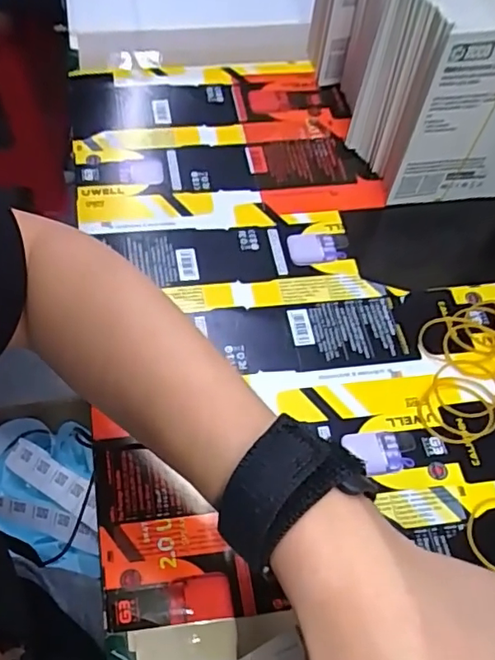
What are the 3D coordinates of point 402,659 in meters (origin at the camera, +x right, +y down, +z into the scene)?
(0.046, 0.096, 0.149)

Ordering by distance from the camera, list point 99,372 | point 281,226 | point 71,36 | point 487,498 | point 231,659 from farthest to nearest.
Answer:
point 71,36
point 281,226
point 487,498
point 231,659
point 99,372

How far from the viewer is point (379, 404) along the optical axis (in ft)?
1.246

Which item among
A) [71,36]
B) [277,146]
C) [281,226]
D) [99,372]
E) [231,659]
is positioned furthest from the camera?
[71,36]

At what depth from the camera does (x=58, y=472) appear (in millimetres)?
722

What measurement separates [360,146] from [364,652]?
1.487 ft

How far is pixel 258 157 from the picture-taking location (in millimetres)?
518

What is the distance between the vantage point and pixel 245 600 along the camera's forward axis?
28.9 centimetres

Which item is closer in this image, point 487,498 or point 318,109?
point 487,498

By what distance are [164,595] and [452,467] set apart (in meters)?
0.199

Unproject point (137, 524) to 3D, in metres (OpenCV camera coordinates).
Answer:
(-0.065, 0.116, 0.308)

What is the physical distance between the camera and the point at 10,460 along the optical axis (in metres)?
0.740

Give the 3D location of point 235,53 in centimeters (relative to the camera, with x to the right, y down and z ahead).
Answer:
(-1.7, -25.2, 61.0)

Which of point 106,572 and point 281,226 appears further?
point 281,226

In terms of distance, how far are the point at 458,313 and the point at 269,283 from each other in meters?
0.139

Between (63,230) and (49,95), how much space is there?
1358mm

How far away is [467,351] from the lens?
411 millimetres

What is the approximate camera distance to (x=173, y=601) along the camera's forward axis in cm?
28.2

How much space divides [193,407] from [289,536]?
64 millimetres

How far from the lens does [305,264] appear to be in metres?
0.454

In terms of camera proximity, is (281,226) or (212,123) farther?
(212,123)

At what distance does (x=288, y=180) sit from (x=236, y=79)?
14.1 cm

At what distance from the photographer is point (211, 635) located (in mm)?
274
